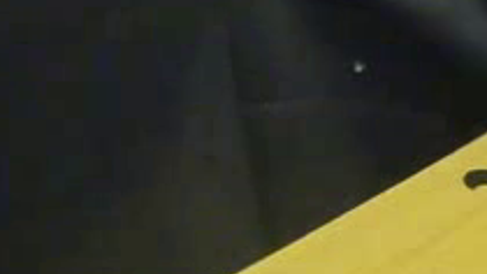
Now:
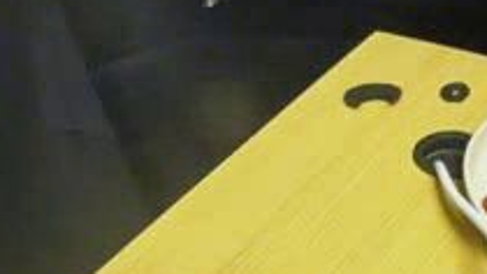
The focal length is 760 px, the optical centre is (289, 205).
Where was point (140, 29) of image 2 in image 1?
[291, 78]
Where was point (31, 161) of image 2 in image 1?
[164, 178]
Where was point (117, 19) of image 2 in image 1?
[272, 65]
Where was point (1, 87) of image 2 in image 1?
[154, 106]
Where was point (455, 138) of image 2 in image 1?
out of view
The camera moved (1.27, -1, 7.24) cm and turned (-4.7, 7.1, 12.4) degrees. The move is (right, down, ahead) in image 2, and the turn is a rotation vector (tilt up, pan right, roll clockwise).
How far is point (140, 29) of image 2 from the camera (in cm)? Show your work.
Match in image 1: (291, 78)
Lens distortion: too large to triangulate
Estimated depth ≈ 88.3 cm
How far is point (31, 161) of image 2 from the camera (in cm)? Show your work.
Match in image 1: (164, 178)
Lens distortion: too large to triangulate
Estimated depth ≈ 85.9 cm
